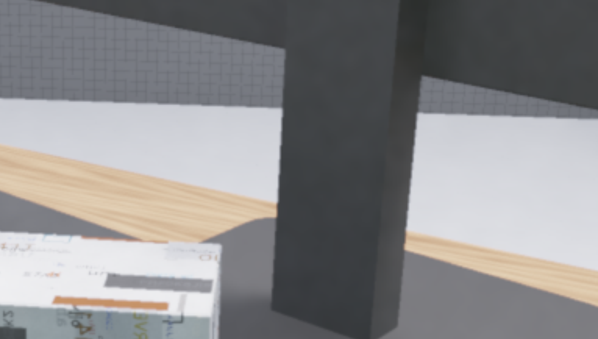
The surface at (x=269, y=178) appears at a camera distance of 2.88 metres.
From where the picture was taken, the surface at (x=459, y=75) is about 0.54 metres away.
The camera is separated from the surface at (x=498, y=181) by 2.95 metres.
